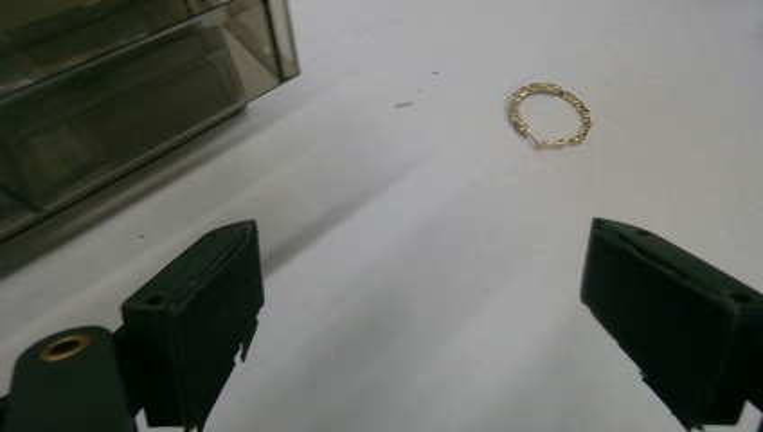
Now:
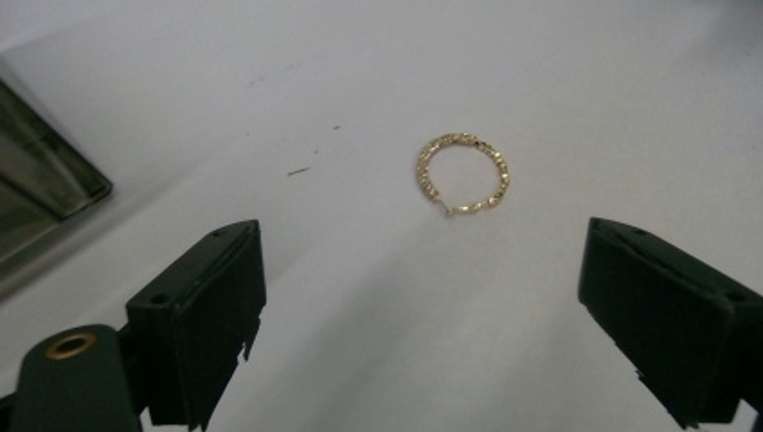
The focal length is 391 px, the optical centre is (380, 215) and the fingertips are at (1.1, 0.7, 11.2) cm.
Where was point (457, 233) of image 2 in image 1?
[546, 162]
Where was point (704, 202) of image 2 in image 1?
out of view
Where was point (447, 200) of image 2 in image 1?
[536, 136]
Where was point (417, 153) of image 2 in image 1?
[508, 96]
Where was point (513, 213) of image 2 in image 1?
[595, 151]
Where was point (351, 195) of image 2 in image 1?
[451, 126]
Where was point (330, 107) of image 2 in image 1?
[429, 55]
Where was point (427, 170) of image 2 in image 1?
[518, 110]
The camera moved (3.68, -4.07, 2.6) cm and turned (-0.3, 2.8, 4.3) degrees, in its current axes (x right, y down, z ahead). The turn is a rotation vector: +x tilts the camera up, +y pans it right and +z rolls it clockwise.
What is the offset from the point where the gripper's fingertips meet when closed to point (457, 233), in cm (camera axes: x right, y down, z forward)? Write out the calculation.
Match in image 1: (546, 162)
Lens distortion: small
Corrected for the turn = (546, 162) rotated by (0.3, -2.8, -4.3) degrees = (520, 150)
Shift in y = 150 − 233 = -83 px
Pixels from centre = 150 − 215 = -65 px
Depth = (focal length × move down − pixels from centre × move ahead) / shift = (391 × (-4.07) − (-65) × 2.6) / (-83) = (-1591.37 − (-169)) / (-83) = -1422.37 / (-83) = 17.1 cm
Right of the camera = (x − centre x) × depth / focal length = (457 − 380) × 17.1 / 391 = 3.4 cm
Down from the camera = (y − centre y) × depth / focal length = (233 − 215) × 17.1 / 391 = 0.8 cm
Offset = (right, down, depth) − fingertips = (3.4, 0.8, 17.1) − (1.1, 0.7, 11.2) = (2.3, 0.1, 5.9) cm
Between the fingers? no
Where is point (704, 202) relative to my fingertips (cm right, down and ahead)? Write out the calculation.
Match in image 1: out of view, so can't triangulate
Depth ≈ 18.1 cm
Right of the camera ≈ 15.2 cm
Down from the camera ≈ -0.6 cm
Offset = (right, down, depth) − fingertips = (15.2, -0.6, 18.1) − (1.1, 0.7, 11.2) = (14.1, -1.3, 6.9) cm
Between the fingers? no
